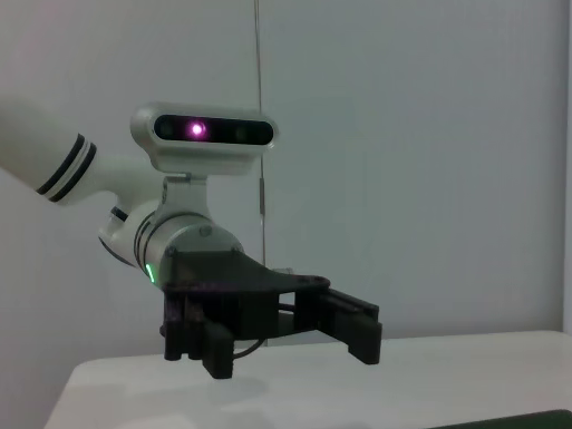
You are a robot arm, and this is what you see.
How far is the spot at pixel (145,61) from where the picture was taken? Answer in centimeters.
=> 75
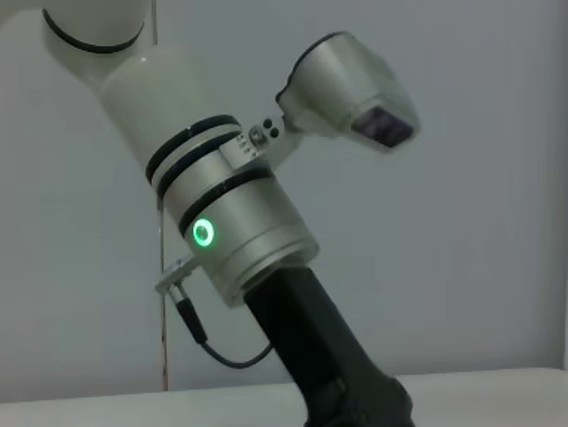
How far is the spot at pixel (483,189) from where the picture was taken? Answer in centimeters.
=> 83
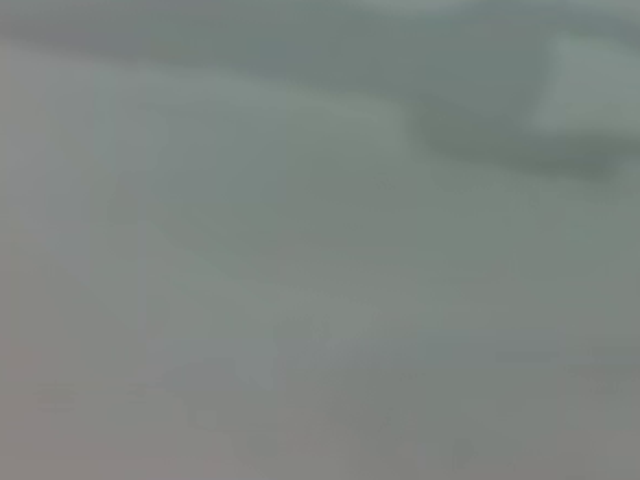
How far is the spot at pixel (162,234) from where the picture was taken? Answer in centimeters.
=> 35
